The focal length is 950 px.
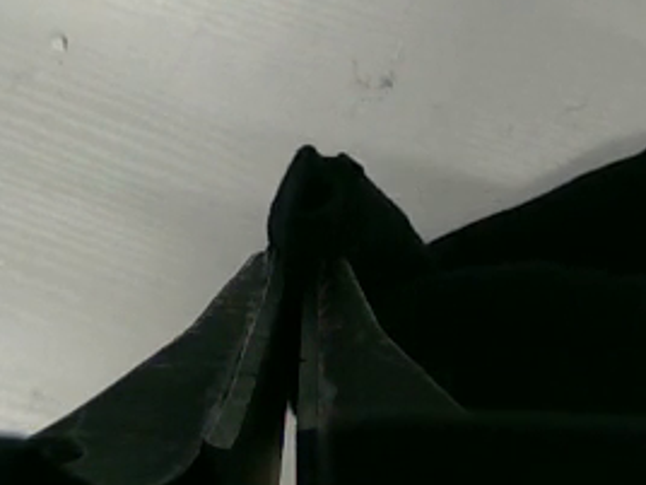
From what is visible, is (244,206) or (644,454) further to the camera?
(244,206)

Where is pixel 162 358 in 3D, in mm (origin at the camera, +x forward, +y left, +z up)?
(101, 17, -12)

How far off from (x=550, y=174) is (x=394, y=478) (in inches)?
10.71

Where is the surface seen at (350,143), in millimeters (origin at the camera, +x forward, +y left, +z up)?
(285, -8, 30)

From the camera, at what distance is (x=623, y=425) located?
0.034m

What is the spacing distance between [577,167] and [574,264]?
30 millimetres

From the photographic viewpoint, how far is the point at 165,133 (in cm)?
27.8

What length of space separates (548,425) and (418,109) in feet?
0.844

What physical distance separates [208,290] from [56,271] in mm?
45

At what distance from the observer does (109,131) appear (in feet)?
0.906

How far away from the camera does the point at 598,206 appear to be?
0.295m

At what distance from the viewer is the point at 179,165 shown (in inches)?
11.04

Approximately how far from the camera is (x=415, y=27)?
0.926 ft

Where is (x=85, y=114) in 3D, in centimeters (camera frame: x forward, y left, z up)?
(27.4, 6.9, 3.8)

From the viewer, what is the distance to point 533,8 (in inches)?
11.25

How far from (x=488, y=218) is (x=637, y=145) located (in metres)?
0.054

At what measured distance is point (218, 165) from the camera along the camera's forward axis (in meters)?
0.282

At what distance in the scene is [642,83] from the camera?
0.294 m

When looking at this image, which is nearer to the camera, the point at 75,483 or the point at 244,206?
the point at 75,483

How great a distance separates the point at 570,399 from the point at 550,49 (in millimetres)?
107
